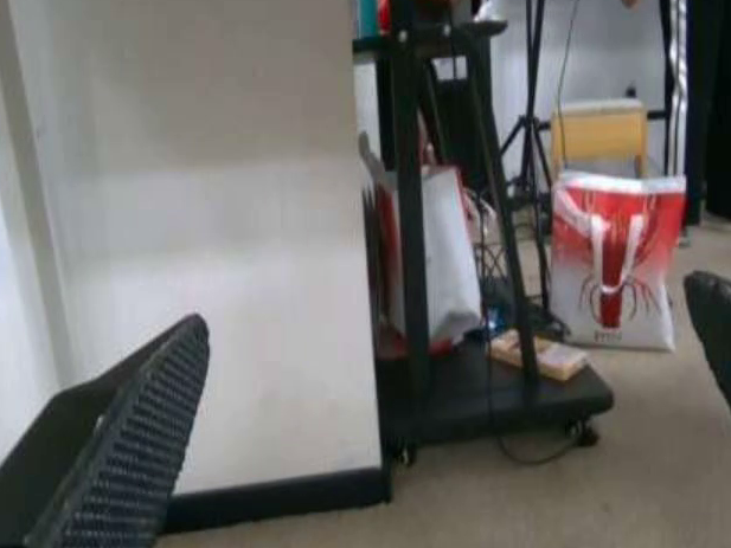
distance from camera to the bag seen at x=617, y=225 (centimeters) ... 133.8
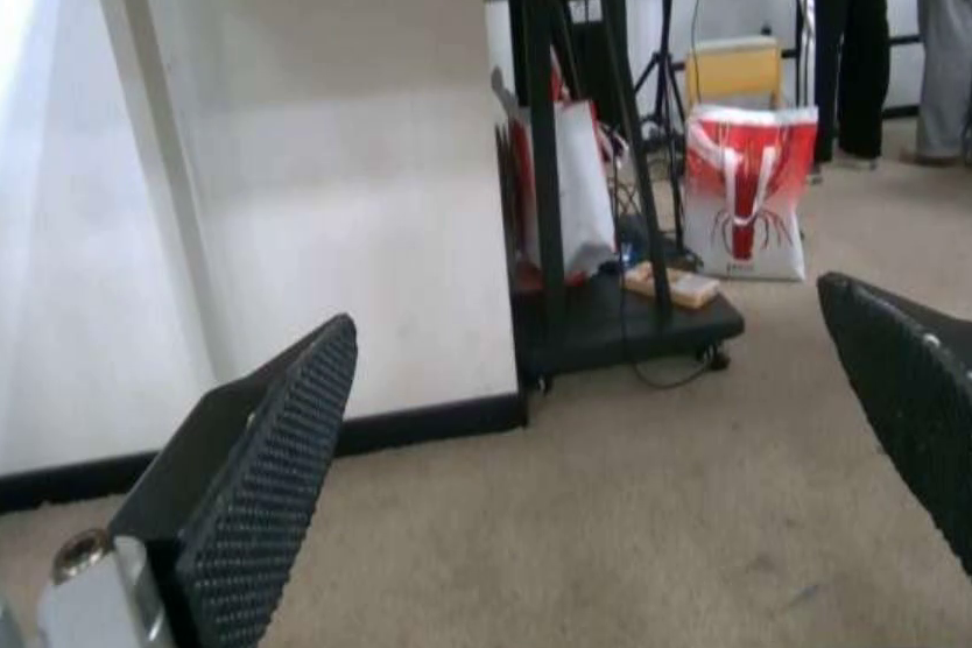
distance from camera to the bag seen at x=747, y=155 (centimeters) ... 133.1
